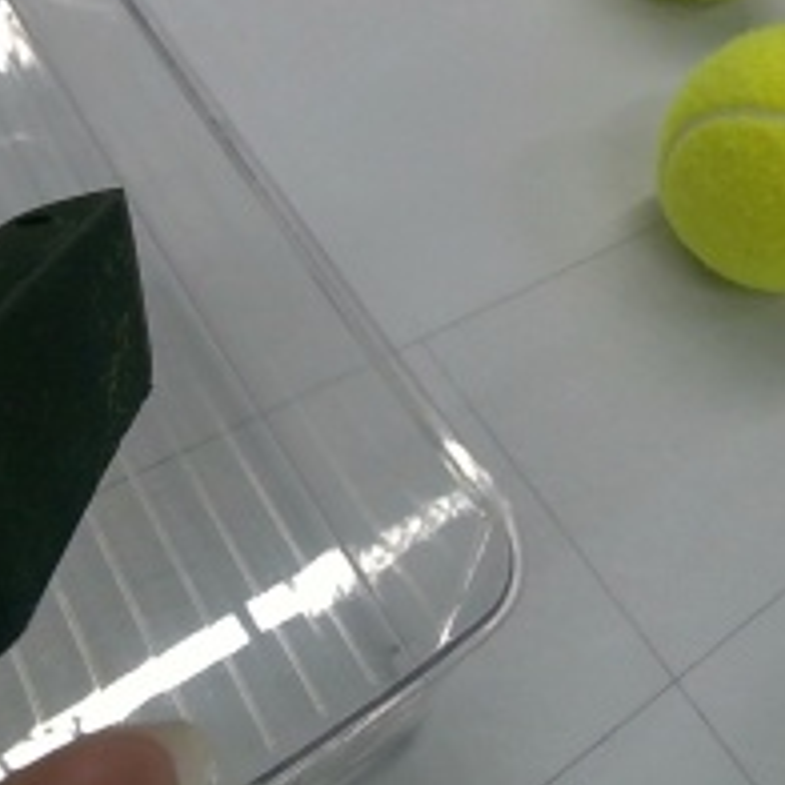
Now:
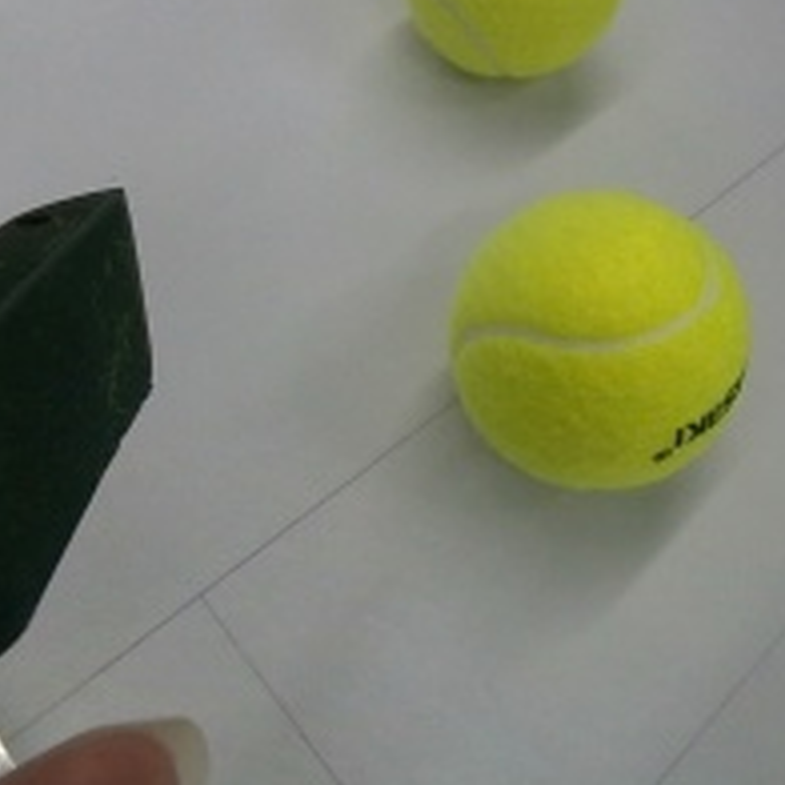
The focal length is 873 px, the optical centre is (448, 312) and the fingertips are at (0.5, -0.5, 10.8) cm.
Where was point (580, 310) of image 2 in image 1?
out of view
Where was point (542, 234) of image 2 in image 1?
[762, 41]
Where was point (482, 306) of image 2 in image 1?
[704, 99]
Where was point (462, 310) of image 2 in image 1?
[680, 111]
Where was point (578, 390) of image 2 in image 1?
out of view
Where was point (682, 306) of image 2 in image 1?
out of view
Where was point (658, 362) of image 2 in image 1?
out of view
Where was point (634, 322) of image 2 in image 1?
out of view
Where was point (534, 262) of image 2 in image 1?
[755, 57]
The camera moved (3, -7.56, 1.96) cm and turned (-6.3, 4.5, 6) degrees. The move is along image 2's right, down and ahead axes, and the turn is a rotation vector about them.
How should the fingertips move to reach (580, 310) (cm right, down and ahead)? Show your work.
Match in image 1: out of view, so can't triangulate
Depth ~ 16.7 cm
Right of the camera = (x - centre x) * depth / focal length = (580 - 448) * 16.7 / 873 = 2.5 cm
Down from the camera = (y - centre y) * depth / focal length = (310 - 312) * 16.7 / 873 = 0.0 cm
From the fingertips = (right, down, depth) - fingertips = (2.5, 0.0, 16.7) - (0.5, -0.5, 10.8) = (2.0, 0.5, 5.9) cm
Between the fingers? no
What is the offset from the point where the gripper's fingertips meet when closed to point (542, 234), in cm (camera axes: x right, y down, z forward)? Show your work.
Match in image 1: (762, 41)
Lens distortion: small
Without the rotation = (762, 41) rotated by (6.3, -4.5, -6) degrees = (663, -89)
Shift in y = -89 - 234 = -323 px
Pixels from centre = -89 - 312 = -401 px
Depth = (focal length * move down - pixels from centre * move ahead) / shift = (873 * (-7.56) - (-401) * 1.96) / (-323) = (-6599.88 - (-785.96)) / (-323) = -5813.92 / (-323) = 18.0 cm
Right of the camera = (x - centre x) * depth / focal length = (542 - 448) * 18.0 / 873 = 1.9 cm
Down from the camera = (y - centre y) * depth / focal length = (234 - 312) * 18.0 / 873 = -1.6 cm
From the fingertips = (right, down, depth) - fingertips = (1.9, -1.6, 18.0) - (0.5, -0.5, 10.8) = (1.4, -1.1, 7.2) cm
Between the fingers? no
